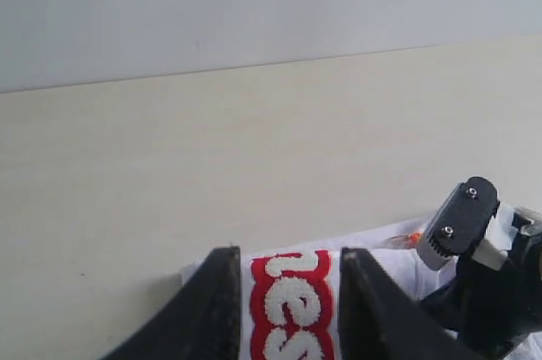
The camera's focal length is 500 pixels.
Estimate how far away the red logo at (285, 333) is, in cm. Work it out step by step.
Real size ~ 6.3 cm
Opposite edges: (252, 335), (328, 332)
Size in the image = sqrt((328 - 252)**2 + (335 - 332)**2) = 76 px
Depth = focal length * real size / size in the image = 500 * 6.3 / 76 = 41.4 cm
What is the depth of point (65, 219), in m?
0.46
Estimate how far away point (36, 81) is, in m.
0.55
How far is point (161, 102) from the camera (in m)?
0.58
